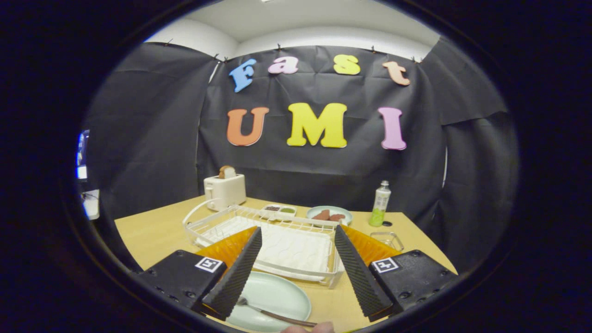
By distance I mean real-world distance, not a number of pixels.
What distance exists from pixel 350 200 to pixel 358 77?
0.93 metres

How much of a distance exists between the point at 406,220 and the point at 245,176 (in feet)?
3.25

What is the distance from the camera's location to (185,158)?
0.82 metres

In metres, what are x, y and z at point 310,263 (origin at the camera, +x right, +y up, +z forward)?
(0.025, -0.269, 0.301)

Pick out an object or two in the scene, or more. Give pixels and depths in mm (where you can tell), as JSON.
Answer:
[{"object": "white toaster", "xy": [225, 189], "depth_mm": 585}, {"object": "white wire dish rack", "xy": [240, 219]}, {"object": "clear glass container", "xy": [387, 240]}, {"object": "small two-part sauce dish", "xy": [279, 210]}, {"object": "green bottle", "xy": [380, 203], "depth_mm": 515}, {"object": "pale green plate", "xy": [273, 296]}]

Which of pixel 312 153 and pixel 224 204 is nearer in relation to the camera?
pixel 224 204

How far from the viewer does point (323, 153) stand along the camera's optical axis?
0.84m

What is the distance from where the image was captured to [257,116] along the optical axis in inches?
34.95

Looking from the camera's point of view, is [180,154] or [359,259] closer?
[359,259]

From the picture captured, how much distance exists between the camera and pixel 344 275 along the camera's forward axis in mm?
248

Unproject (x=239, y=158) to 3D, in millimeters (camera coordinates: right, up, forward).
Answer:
(-403, 91, 935)

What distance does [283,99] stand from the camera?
2.782 feet

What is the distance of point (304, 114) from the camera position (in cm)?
84.0

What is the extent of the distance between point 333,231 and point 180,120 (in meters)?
1.16

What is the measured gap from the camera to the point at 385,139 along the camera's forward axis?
2.515 ft

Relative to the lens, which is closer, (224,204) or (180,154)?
(224,204)

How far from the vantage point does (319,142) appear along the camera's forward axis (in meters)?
0.84

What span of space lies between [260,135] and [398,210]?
41.56 inches
